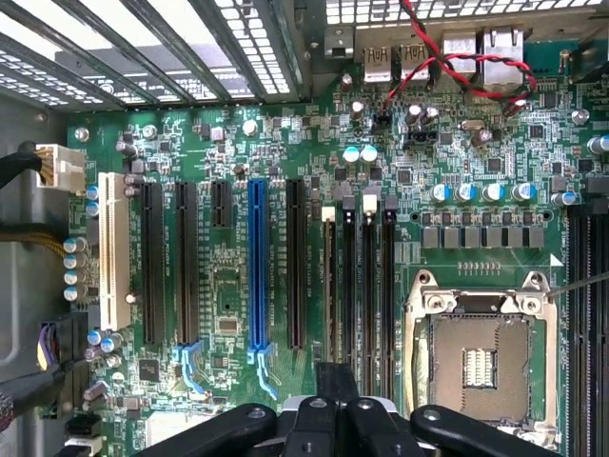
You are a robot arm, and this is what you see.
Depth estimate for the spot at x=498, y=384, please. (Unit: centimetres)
19.4 centimetres.
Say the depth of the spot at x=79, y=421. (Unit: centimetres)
21.6 centimetres.
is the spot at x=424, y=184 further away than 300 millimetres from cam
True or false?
False.
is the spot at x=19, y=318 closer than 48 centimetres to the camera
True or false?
True.
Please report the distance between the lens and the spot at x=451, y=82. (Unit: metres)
0.182 metres.
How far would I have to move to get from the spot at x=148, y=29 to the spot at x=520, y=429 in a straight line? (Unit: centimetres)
24.9 centimetres.
